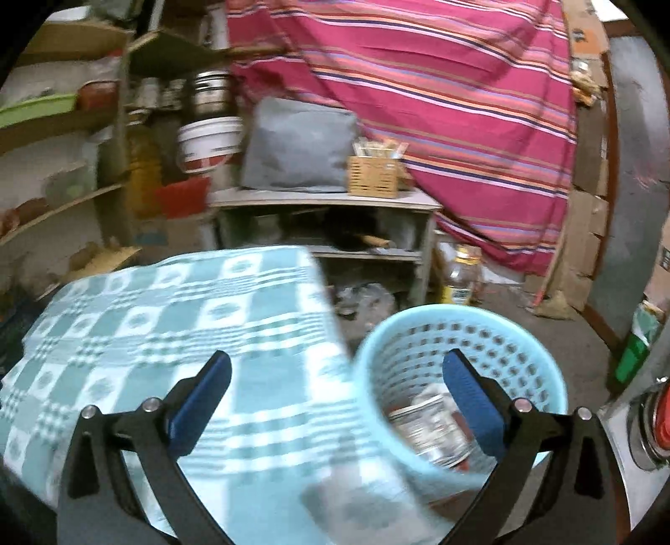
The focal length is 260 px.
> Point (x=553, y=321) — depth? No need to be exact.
40 in
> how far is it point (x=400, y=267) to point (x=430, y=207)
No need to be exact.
17 in
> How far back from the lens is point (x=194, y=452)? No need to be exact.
7 in
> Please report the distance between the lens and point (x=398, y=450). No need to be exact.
6 in
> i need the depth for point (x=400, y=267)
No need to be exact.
44 in
